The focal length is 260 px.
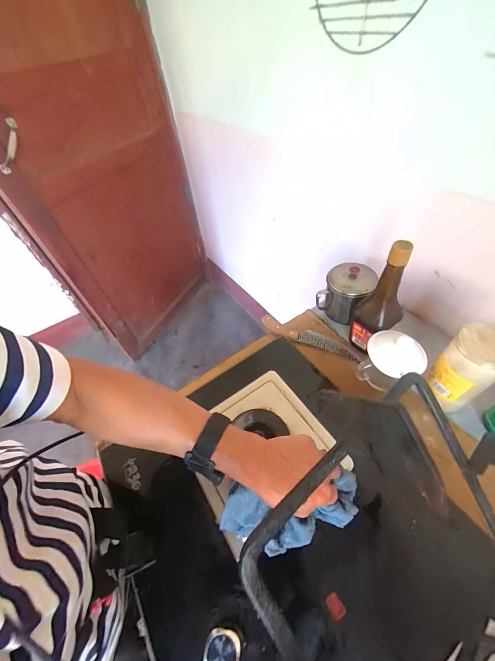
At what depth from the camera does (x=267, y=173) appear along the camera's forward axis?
1.28 meters

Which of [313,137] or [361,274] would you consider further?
[313,137]

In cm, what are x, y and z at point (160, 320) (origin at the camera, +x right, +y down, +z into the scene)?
(-54.5, -6.2, 166.5)

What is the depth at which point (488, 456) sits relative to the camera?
8.77 inches

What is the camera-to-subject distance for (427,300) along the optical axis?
2.167 ft

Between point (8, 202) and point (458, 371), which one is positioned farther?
point (8, 202)

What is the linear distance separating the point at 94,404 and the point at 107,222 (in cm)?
124.1

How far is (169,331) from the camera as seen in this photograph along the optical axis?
1.68m

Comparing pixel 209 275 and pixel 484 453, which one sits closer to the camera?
pixel 484 453

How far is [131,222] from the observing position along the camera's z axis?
1.45 meters

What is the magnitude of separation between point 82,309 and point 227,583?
163.3 cm

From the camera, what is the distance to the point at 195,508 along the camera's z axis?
560 millimetres

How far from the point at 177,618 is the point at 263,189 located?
5.155ft

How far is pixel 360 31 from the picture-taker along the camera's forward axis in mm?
460

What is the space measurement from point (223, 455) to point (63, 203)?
4.325 feet

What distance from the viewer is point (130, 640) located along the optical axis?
38.6 centimetres

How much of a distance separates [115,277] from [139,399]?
128.6cm

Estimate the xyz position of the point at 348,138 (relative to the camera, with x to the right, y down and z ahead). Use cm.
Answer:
(40.1, -75.7, 104.6)

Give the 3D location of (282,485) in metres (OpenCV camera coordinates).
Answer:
(0.040, 0.175, 0.300)

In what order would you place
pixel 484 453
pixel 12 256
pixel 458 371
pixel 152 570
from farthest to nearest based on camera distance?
pixel 12 256
pixel 152 570
pixel 458 371
pixel 484 453

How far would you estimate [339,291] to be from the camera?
2.017 feet

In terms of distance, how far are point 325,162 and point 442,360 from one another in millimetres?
1093

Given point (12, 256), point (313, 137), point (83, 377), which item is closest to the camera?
point (83, 377)
